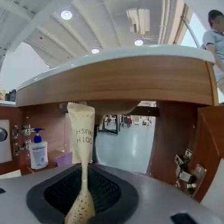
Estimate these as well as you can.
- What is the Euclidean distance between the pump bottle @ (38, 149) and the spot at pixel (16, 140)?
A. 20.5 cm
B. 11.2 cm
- B
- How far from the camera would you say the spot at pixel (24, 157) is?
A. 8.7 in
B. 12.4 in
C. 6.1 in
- A
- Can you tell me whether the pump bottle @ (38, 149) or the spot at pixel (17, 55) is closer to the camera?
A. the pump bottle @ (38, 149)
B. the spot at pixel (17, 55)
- A
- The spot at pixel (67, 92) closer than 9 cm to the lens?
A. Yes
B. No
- B
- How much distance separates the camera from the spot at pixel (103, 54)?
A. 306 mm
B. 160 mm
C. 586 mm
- B
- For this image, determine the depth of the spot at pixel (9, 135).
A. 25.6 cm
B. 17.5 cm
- B
